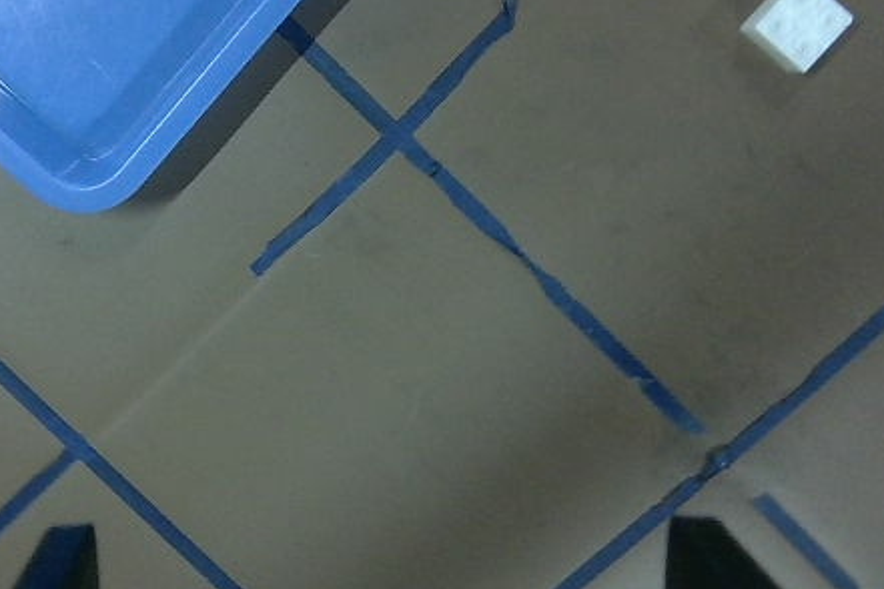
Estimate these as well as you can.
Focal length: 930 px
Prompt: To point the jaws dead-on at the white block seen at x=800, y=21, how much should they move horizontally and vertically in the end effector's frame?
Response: 21.2cm right; 11.2cm up

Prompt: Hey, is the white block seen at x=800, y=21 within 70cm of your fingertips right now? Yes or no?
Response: Yes

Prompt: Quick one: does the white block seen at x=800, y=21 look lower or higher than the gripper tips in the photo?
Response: Higher

